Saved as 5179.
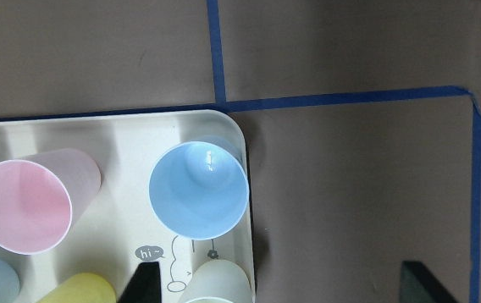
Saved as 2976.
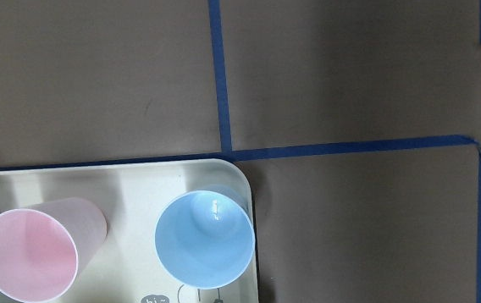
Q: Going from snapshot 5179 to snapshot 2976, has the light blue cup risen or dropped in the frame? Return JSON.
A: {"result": "dropped"}
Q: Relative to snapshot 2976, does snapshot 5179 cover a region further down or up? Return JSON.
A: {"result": "down"}
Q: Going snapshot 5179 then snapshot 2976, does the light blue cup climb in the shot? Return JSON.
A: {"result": "no"}
